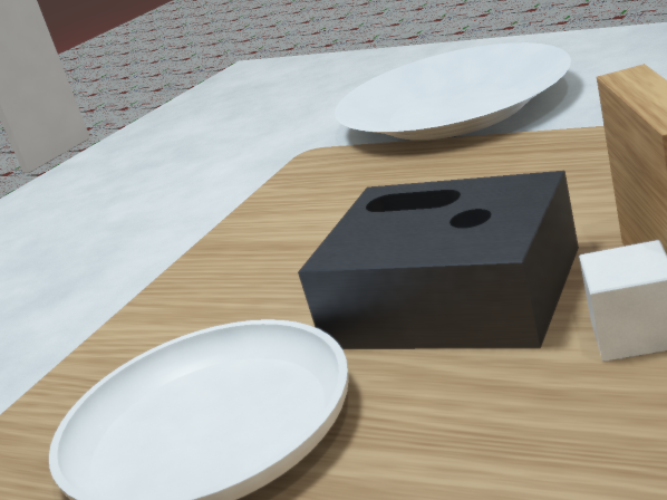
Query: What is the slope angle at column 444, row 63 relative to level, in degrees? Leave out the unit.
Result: 29
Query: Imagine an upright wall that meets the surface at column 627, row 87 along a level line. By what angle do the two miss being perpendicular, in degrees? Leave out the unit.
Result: 0
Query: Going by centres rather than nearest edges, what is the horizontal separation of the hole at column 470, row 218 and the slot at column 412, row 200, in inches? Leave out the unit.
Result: 1.8
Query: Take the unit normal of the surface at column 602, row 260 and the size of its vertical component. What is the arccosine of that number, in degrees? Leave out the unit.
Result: 0
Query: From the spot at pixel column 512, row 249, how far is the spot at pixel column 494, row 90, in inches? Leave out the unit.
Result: 14.0
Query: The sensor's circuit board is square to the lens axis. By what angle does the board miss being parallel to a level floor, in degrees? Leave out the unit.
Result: 66
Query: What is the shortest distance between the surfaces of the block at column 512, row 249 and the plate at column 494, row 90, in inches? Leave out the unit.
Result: 5.6
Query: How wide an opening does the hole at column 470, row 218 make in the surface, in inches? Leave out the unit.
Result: 0.8
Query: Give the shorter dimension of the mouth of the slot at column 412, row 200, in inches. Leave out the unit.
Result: 0.9
